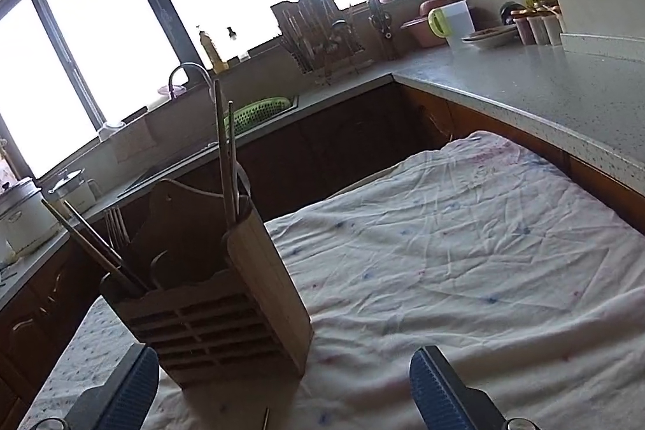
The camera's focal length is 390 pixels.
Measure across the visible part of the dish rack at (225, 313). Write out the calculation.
True span ≈ 18.3 cm
Edges: (149, 212), (269, 375)
Span in pixels = √((269 - 149)² + (375 - 212)²) = 202 px
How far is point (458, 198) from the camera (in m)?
0.440
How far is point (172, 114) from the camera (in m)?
1.794
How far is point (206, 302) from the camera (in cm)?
30.2
